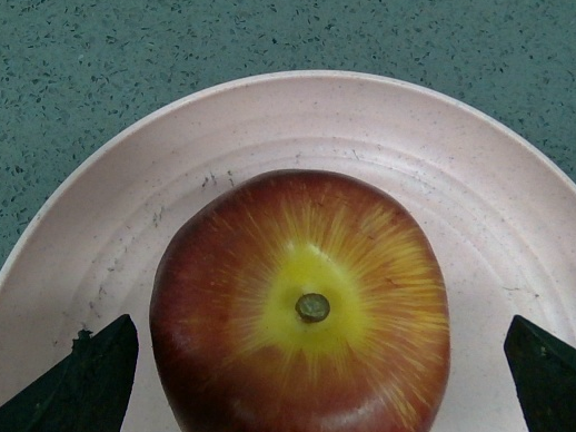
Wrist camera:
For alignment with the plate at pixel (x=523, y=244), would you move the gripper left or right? right
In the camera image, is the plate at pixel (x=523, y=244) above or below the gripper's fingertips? above
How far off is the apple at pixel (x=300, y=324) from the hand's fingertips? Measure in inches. 0.5
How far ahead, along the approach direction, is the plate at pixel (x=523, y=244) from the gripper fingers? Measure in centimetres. 6.8
